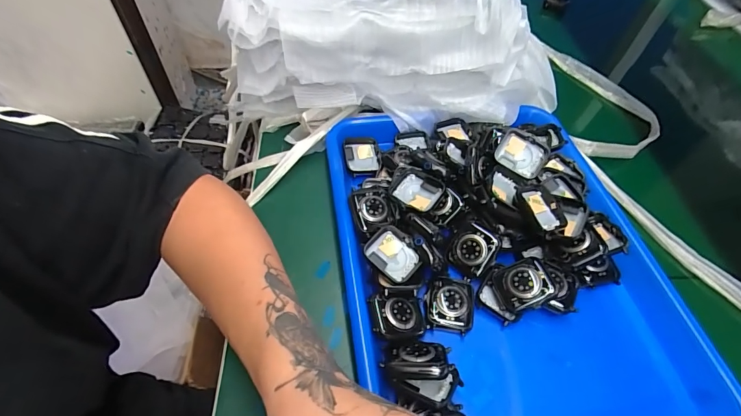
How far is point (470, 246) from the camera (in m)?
0.312
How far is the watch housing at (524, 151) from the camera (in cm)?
34.8
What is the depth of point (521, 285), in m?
0.293
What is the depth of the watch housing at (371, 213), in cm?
32.6
